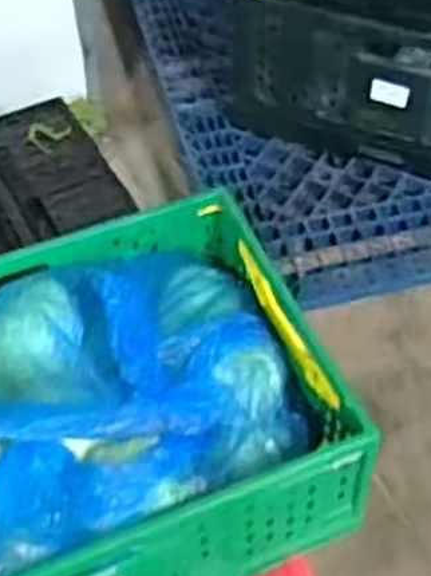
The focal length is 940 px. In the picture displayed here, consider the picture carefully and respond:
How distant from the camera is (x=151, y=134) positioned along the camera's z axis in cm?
194.0

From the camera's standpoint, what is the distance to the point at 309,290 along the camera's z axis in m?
1.51

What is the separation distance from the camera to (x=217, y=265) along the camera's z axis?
3.912ft

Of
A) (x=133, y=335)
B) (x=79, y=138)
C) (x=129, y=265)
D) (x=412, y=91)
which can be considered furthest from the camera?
(x=79, y=138)

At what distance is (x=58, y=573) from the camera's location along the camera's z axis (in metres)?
0.90

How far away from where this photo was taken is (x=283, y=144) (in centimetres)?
172.5

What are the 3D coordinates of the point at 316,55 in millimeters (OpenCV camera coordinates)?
(177, -408, 1629)

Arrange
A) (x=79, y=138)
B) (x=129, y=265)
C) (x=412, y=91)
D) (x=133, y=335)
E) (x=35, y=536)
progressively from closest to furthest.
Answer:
(x=35, y=536), (x=133, y=335), (x=129, y=265), (x=412, y=91), (x=79, y=138)

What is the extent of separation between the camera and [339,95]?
1635 millimetres

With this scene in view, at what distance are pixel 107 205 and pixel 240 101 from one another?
31.3 centimetres

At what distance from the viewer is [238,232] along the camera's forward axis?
113.6 cm

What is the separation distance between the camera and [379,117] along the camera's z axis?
1.61 metres

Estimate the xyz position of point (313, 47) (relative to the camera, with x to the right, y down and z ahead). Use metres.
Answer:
(0.172, -0.421, 1.626)

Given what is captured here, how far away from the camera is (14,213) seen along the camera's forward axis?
1638 millimetres

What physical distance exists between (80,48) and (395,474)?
38.70 inches

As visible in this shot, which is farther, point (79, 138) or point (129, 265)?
point (79, 138)

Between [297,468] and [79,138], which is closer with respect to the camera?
[297,468]

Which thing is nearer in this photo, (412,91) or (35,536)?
(35,536)

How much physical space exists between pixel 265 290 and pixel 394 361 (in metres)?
0.56

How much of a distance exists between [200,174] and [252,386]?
739 mm

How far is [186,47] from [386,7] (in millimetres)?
417

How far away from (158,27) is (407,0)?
52.7cm

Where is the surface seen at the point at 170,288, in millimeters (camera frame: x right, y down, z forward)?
(-54, 1, 1144)
